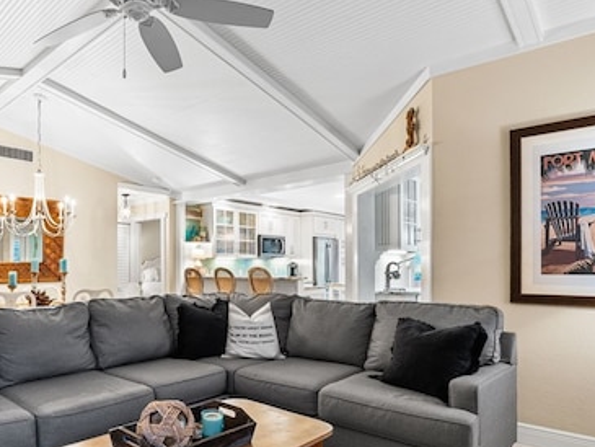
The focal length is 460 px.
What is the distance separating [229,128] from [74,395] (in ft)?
12.2

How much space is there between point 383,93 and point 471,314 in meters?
2.17

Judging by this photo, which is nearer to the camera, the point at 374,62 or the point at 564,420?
the point at 564,420

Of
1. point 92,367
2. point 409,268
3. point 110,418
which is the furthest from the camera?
point 409,268

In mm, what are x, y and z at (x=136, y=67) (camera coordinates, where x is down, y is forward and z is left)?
(-1444, 4163, 1513)

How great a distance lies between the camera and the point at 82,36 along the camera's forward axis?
12.0 ft

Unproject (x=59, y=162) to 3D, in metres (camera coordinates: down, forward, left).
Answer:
(-0.88, 6.08, 3.39)

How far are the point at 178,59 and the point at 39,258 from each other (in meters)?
4.23

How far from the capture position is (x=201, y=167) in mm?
6469

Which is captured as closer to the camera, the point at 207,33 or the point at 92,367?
the point at 92,367

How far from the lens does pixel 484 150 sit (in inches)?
141

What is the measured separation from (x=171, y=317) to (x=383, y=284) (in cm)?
337

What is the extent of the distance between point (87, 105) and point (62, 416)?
392 cm

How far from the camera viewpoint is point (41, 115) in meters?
5.19

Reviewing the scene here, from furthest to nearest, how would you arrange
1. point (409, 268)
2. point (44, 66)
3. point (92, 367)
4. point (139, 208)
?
1. point (139, 208)
2. point (409, 268)
3. point (44, 66)
4. point (92, 367)

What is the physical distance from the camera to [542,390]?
331 cm

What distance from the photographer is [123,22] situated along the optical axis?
351 centimetres

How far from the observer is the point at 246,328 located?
3428mm

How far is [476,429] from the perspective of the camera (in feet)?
7.52

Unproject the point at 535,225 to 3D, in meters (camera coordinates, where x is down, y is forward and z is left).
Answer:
(0.04, 3.38, -1.51)

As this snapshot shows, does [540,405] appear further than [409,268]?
No

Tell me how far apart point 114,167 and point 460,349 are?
5603 millimetres

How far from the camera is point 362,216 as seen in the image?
582 cm
